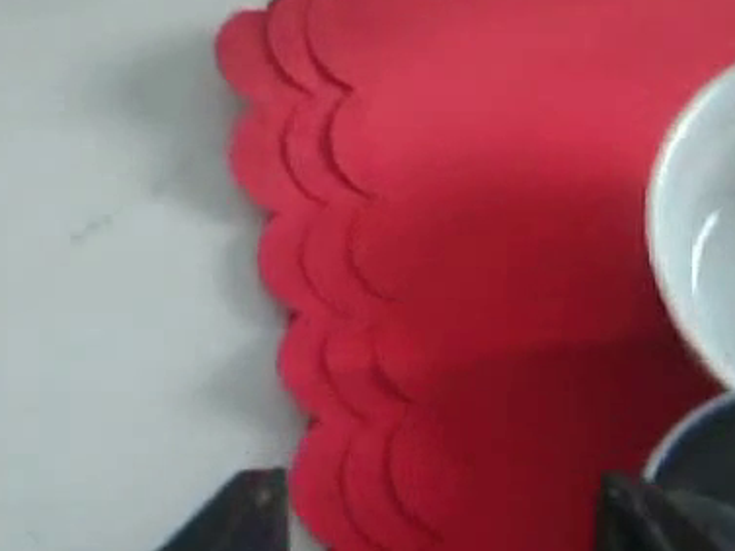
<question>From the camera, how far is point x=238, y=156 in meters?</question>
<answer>0.312</answer>
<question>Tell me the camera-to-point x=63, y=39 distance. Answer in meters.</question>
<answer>0.343</answer>
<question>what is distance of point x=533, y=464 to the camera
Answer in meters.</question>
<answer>0.275</answer>
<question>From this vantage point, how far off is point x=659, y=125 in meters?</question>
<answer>0.320</answer>
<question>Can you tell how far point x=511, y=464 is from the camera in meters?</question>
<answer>0.275</answer>
